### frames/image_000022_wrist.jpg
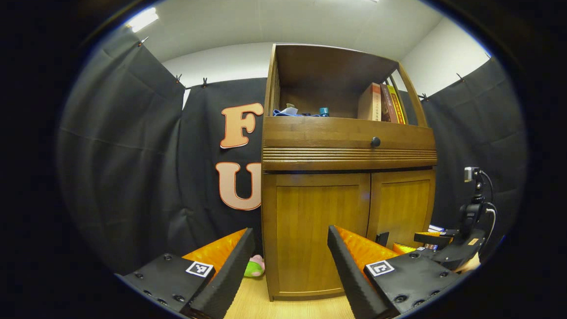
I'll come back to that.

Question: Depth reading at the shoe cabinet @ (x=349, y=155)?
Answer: 38.3 centimeters.

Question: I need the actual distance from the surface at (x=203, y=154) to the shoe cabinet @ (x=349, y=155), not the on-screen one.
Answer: 93.7 centimeters.

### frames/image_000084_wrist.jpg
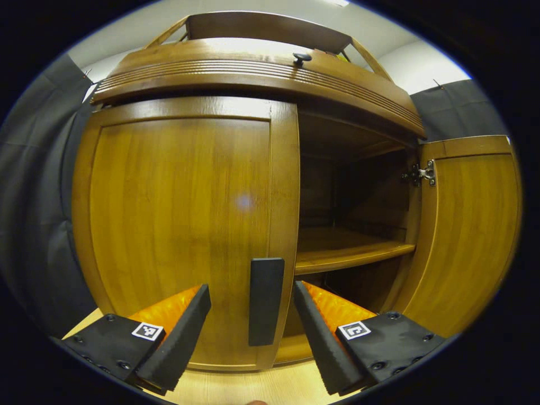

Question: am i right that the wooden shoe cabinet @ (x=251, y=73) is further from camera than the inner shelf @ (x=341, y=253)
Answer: Nope.

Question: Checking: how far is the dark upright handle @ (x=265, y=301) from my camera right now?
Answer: 17.4 centimeters.

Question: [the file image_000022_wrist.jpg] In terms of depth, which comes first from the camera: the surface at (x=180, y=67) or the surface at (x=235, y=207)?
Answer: The surface at (x=235, y=207).

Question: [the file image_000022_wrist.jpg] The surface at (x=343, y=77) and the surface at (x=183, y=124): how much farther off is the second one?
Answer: 22.1 centimeters.

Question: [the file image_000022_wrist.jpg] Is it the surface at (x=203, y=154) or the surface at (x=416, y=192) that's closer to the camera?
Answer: The surface at (x=416, y=192).

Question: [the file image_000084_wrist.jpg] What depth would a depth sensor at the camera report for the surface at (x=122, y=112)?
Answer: 14.0 centimeters.

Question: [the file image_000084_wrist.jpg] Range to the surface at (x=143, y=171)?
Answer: 15.9 centimeters.

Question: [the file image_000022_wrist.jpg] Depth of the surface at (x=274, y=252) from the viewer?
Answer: 37.2 centimeters.

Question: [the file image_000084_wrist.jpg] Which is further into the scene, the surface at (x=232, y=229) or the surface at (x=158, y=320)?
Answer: The surface at (x=232, y=229).

